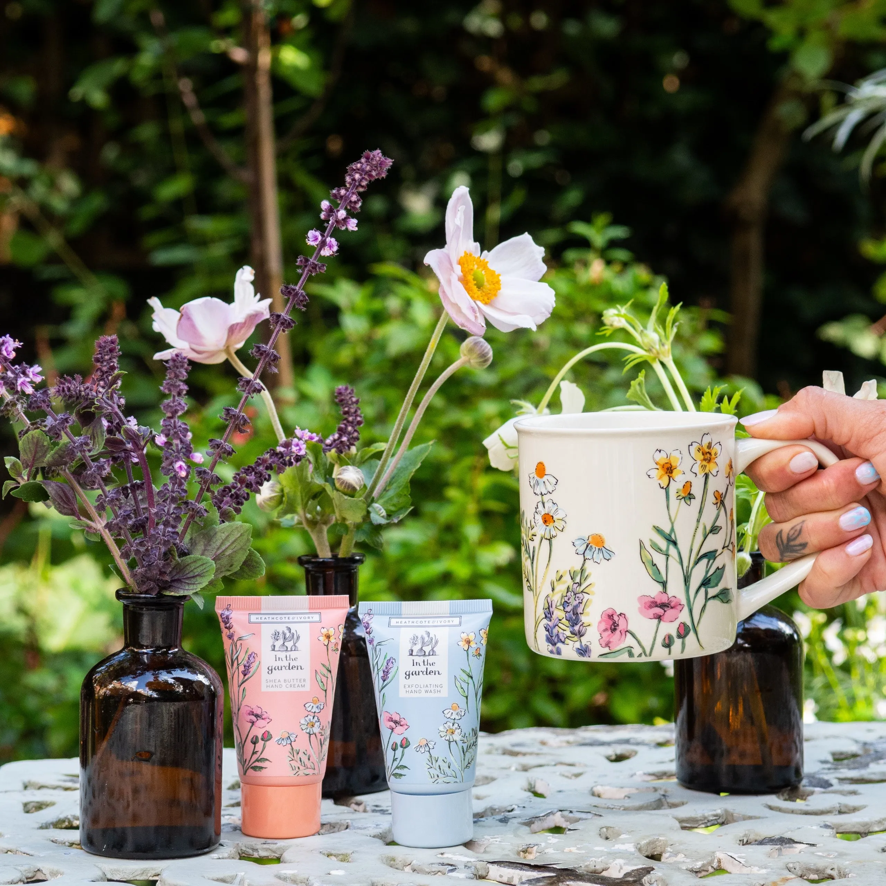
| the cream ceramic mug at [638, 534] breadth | 9.6 centimetres |
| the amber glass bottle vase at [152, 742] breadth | 5.4 centimetres |
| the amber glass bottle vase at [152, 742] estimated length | 10.0 centimetres |
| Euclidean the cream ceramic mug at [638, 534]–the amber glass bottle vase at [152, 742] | 20.2 centimetres |
